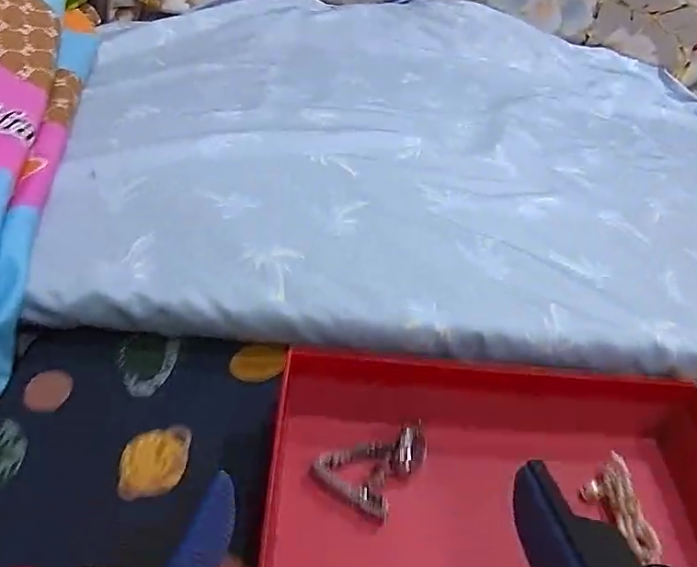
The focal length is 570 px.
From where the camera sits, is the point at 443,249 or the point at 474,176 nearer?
the point at 443,249

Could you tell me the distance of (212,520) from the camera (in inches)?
3.66

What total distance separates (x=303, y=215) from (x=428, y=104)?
0.317 m

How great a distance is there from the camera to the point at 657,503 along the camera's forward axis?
0.889 ft

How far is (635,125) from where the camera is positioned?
30.48 inches

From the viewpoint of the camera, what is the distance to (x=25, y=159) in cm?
35.5

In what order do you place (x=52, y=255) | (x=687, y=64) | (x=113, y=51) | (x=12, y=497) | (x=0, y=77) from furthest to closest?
(x=687, y=64) → (x=113, y=51) → (x=0, y=77) → (x=52, y=255) → (x=12, y=497)

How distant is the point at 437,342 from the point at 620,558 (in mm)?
247

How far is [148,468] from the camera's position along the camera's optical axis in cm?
26.0

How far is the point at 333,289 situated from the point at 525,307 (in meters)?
0.122

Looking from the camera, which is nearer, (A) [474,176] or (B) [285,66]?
(A) [474,176]

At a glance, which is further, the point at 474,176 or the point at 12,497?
the point at 474,176

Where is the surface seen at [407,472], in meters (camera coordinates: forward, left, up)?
(0.271, -0.029, -0.094)

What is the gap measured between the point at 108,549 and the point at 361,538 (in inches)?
4.67

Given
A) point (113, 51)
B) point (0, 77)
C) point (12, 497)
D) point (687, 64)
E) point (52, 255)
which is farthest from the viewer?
point (687, 64)

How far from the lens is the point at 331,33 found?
0.823m

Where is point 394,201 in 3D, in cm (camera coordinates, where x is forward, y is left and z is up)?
(42.8, -3.4, 6.3)

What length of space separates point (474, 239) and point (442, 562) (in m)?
0.236

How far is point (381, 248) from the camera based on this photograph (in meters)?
0.374

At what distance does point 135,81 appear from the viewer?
57.1cm

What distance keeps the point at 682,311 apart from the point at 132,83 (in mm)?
576

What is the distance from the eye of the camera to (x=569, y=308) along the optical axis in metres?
0.352

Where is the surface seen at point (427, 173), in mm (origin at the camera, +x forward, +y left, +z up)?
(477, -67, 95)
